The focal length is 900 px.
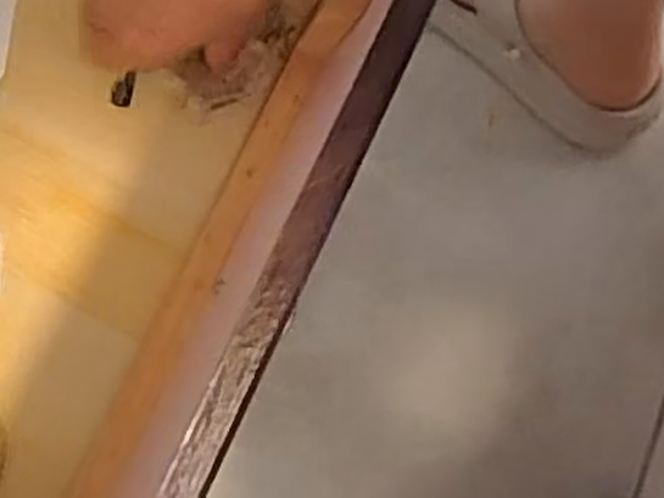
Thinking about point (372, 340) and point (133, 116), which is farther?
point (372, 340)

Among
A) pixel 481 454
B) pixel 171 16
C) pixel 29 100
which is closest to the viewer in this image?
pixel 171 16

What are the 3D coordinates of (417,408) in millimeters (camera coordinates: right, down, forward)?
(52, 101, 609)

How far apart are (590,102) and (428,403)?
0.222 m

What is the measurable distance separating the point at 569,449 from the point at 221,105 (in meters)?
0.331

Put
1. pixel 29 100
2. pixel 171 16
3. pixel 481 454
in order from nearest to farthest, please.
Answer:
1. pixel 171 16
2. pixel 29 100
3. pixel 481 454

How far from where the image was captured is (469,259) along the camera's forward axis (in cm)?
63.2

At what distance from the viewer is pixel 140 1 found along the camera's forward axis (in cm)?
35.7

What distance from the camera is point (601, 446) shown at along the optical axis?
61.3 centimetres

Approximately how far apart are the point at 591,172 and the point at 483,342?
0.141 meters

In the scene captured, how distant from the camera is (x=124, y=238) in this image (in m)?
0.417

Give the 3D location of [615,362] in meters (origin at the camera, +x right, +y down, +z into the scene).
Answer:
(0.180, 0.070, 0.624)

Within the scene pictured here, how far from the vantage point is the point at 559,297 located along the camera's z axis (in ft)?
2.067

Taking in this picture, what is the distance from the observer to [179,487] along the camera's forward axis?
276 mm

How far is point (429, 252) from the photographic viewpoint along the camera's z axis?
0.630m

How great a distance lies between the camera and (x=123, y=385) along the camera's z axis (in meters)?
0.402

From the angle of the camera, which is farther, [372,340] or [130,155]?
[372,340]

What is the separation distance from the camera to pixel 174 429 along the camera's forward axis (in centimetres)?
36.6

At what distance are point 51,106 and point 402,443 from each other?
32.0cm

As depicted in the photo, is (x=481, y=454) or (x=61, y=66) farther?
(x=481, y=454)

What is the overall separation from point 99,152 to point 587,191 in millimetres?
363

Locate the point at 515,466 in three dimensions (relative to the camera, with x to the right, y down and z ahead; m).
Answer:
(0.112, 0.135, 0.606)

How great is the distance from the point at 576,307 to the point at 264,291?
385 millimetres
